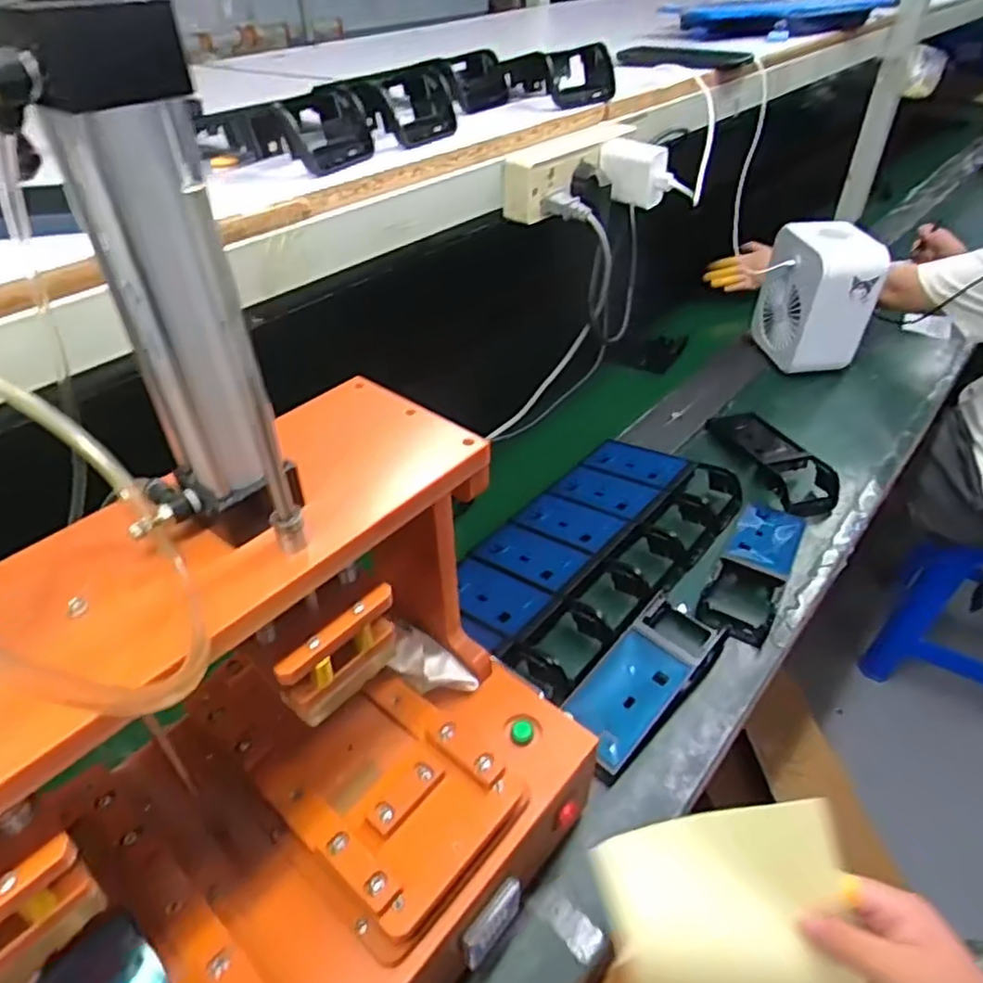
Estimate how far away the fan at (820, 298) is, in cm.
116.1
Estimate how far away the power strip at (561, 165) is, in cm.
62.1
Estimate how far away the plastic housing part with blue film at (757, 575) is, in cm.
79.4
